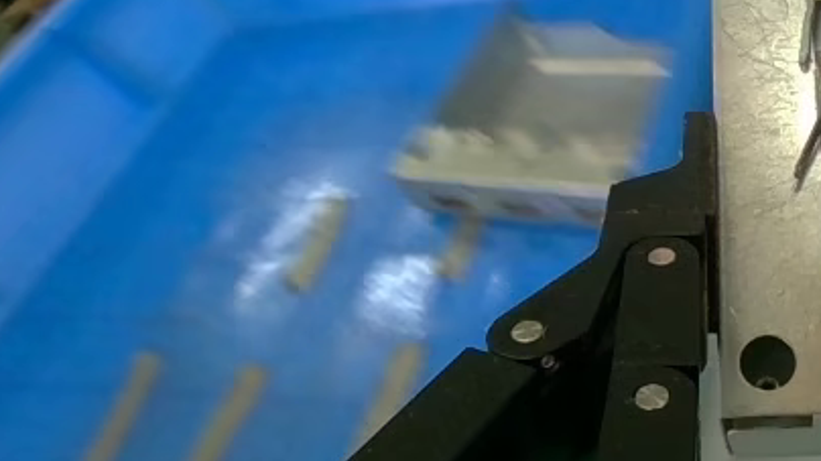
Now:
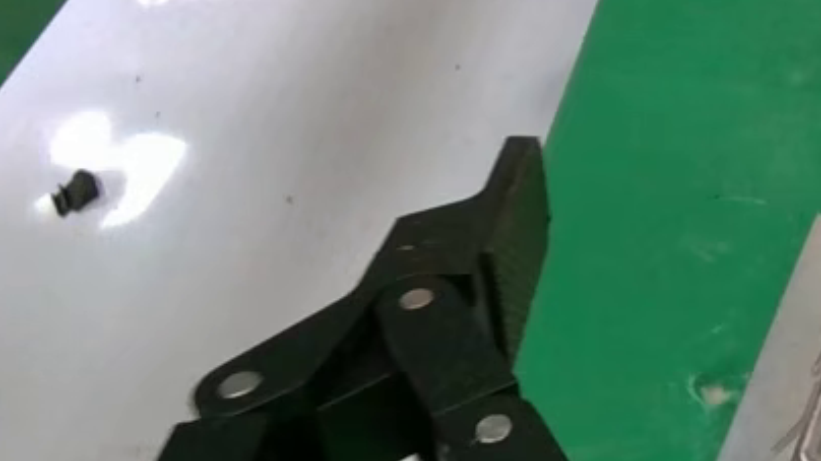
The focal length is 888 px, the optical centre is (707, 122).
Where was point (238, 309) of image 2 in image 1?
out of view
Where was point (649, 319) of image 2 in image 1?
out of view
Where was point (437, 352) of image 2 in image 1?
on the gripper
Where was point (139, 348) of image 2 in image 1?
out of view
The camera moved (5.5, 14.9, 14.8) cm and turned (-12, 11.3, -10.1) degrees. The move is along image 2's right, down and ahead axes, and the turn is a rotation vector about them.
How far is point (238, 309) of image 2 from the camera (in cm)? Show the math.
Match in image 1: out of view, so can't triangulate
Depth by eye ~ 45.7 cm
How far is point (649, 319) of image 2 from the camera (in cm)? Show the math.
Match in image 1: out of view, so can't triangulate
Depth by eye ~ 27.4 cm
